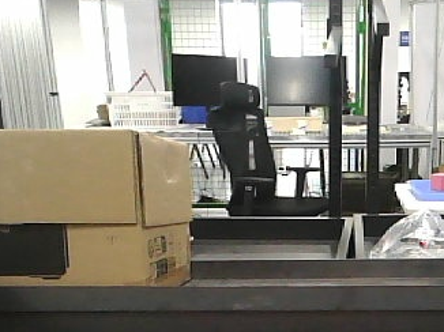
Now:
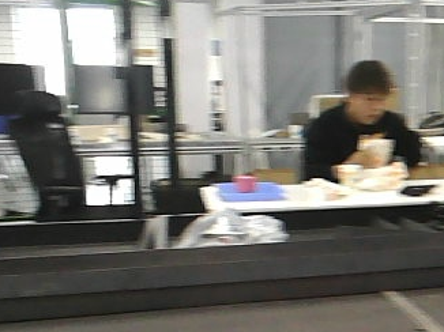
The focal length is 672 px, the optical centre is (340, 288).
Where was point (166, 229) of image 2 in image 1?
[362, 230]
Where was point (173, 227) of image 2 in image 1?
[369, 228]
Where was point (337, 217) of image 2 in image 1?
out of view
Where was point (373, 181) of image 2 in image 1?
out of view
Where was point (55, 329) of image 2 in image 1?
out of view
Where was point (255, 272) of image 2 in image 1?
out of view
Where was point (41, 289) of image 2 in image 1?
[250, 302]
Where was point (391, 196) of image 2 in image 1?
out of view
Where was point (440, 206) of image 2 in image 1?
out of view
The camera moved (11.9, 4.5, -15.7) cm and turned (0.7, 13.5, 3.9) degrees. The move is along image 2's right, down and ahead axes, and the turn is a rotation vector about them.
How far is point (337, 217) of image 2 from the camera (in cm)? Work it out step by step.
Match in image 1: out of view, so can't triangulate
Depth by eye ≈ 203.8 cm
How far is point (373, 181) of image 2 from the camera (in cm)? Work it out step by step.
Match in image 1: out of view, so can't triangulate
Depth by eye ≈ 239.9 cm
